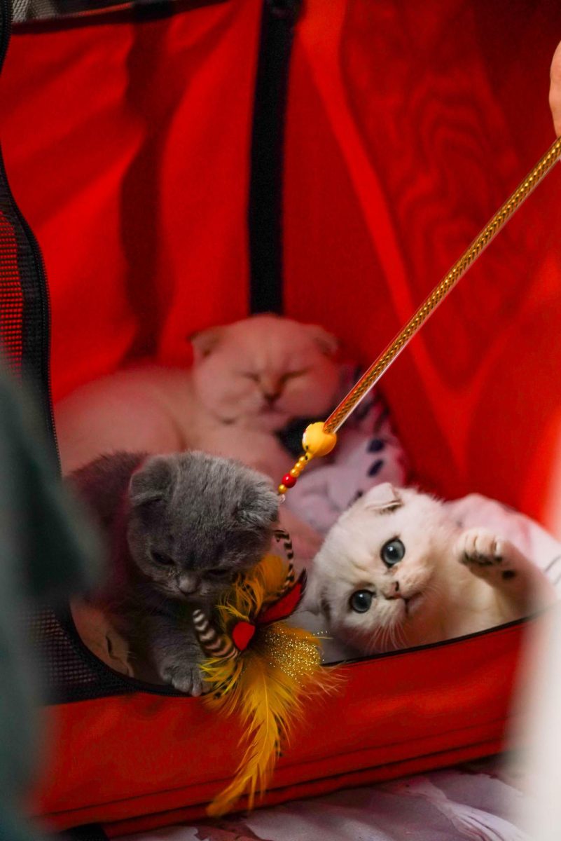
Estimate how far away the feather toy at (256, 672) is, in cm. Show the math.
Edges: (281, 528), (211, 816)
Actual span ≈ 17.6 cm
Span in the image = √((281 - 211)² + (816 - 528)²) = 296 px
Focal length ≈ 2260 px
Distance from the camera = focal length · actual span / span in the image = 2260 · 17.6 / 296 = 134.4 cm
